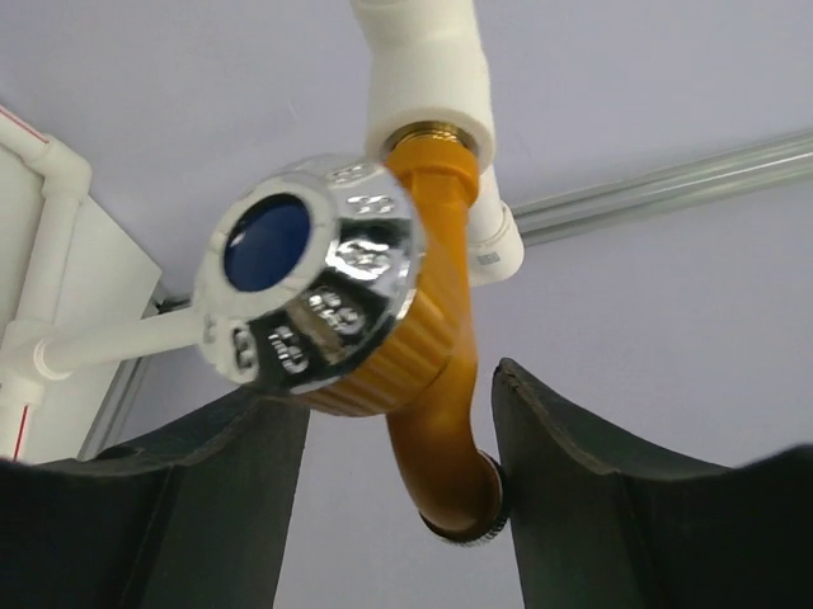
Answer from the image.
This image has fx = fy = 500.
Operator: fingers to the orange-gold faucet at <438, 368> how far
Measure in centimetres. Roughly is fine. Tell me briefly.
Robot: I estimate 6 centimetres.
